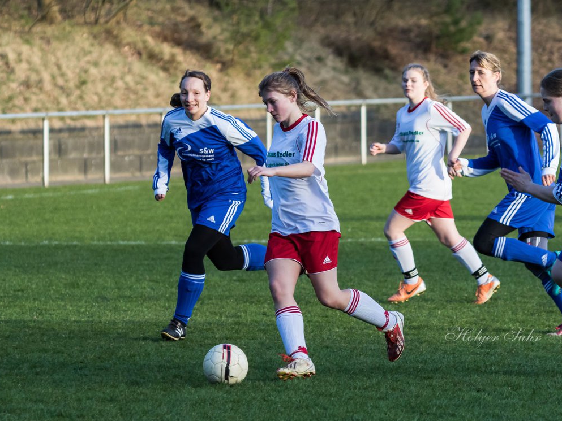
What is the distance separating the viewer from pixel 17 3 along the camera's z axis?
1843 inches

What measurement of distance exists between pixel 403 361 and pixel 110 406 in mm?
2374

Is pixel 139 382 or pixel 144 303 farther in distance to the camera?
pixel 144 303

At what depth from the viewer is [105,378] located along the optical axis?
10.3 meters

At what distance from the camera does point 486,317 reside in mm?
13745

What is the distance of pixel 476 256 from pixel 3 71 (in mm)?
28429

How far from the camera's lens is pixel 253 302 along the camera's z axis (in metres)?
15.1

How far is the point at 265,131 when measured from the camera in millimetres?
43607

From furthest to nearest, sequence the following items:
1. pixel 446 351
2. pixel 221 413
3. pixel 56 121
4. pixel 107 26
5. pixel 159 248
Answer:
pixel 107 26 → pixel 56 121 → pixel 159 248 → pixel 446 351 → pixel 221 413

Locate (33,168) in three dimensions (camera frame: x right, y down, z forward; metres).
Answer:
(-4.44, -0.75, 36.79)

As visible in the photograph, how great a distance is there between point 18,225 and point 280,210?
49.5 ft

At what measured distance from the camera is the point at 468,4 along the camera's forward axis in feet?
228

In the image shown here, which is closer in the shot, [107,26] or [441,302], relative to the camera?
[441,302]

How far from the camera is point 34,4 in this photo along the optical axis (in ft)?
157

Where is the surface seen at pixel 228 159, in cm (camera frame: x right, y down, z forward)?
(-34, -33, 1321)

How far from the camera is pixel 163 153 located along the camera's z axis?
13490 mm

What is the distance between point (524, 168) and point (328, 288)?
3689 millimetres

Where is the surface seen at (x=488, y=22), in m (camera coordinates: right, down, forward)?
(6.73, -6.13, 66.36)

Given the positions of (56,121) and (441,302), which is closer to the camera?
(441,302)

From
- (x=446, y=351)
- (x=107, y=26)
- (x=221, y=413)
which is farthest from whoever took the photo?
(x=107, y=26)

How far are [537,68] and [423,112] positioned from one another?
47.7 meters

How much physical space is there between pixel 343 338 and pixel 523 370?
2012 millimetres

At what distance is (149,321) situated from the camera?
538 inches
